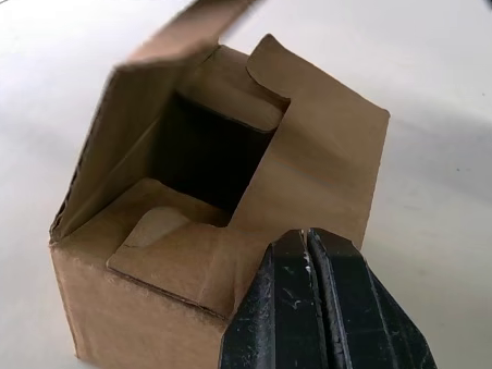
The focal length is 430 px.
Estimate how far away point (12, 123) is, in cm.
21.0
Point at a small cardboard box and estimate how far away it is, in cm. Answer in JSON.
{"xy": [173, 223], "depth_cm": 9.7}
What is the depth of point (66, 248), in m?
0.090
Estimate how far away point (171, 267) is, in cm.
9.1
